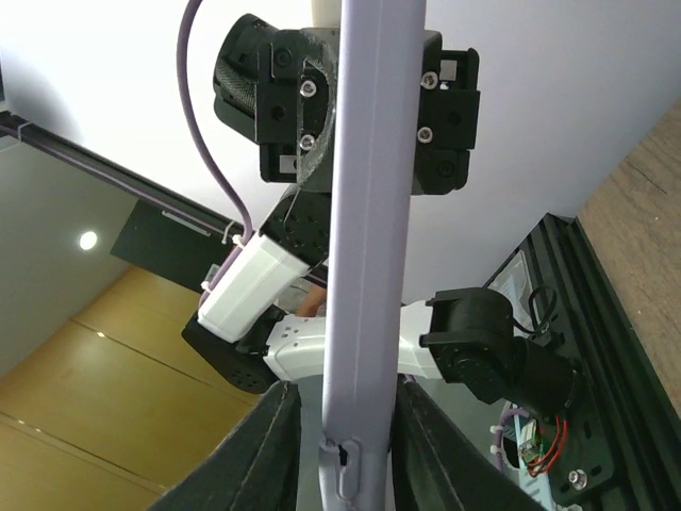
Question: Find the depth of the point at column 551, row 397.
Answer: approx. 0.382 meters

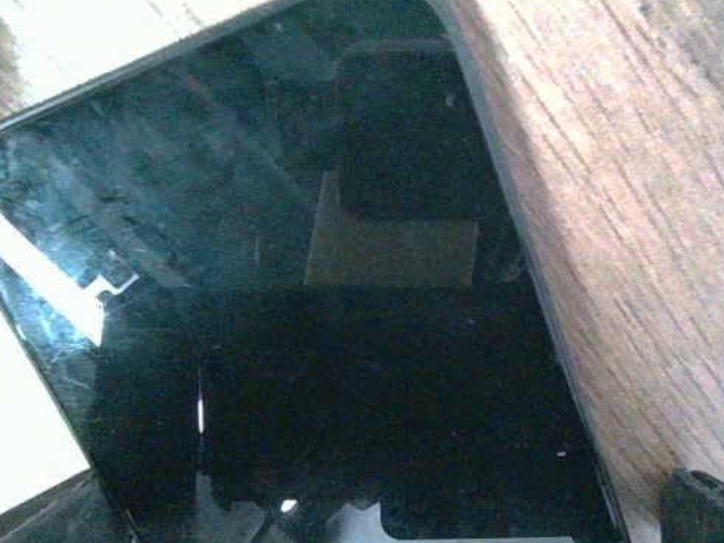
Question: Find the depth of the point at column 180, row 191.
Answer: approx. 0.076 meters

